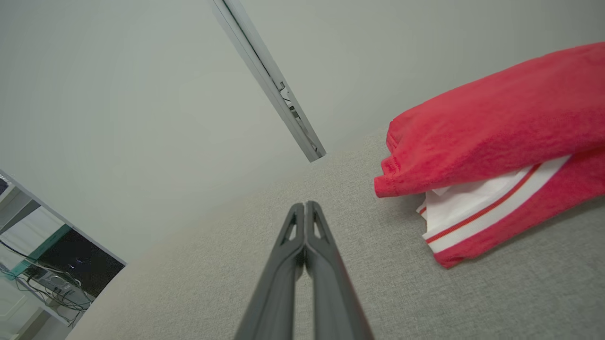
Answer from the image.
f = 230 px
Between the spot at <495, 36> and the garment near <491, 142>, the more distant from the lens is the spot at <495, 36>.
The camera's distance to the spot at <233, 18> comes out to 59.3 cm.
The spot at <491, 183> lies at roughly 17.8 cm from the camera.
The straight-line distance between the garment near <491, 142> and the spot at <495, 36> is 66.2 cm.
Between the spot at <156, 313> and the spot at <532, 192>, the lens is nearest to the spot at <532, 192>.
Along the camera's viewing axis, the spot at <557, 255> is 14.6 cm out.
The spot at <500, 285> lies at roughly 15.1 cm from the camera.
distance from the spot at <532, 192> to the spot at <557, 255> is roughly 4.4 cm
